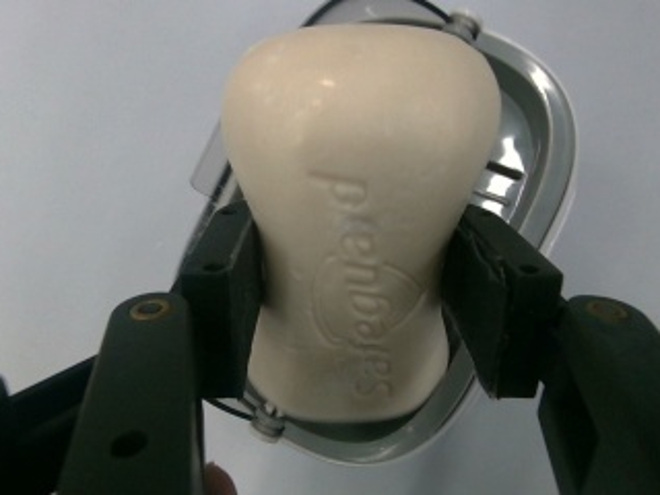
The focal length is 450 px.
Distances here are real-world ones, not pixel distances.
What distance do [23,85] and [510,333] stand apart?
220mm

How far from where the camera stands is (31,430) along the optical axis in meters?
0.06

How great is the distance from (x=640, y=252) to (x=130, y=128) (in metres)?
0.20

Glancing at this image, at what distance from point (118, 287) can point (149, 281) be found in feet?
0.04

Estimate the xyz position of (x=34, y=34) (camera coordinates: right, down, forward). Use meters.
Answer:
(-0.130, -0.094, 0.194)

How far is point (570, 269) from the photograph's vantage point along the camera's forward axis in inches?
6.46

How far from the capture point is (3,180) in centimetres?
19.1

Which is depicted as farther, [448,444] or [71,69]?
[71,69]

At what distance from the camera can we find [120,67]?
0.19 m

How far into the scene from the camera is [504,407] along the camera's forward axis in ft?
0.54

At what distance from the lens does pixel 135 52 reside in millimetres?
189

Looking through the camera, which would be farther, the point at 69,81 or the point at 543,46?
the point at 69,81

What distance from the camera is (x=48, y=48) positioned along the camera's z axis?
7.59 inches

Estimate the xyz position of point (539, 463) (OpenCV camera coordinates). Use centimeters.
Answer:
(7.6, 7.9, 16.3)

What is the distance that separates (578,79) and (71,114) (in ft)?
0.67

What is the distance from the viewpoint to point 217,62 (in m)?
0.18

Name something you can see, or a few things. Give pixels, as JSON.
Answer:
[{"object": "silver soap dish", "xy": [547, 133]}, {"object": "cream soap bar", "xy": [355, 194]}]
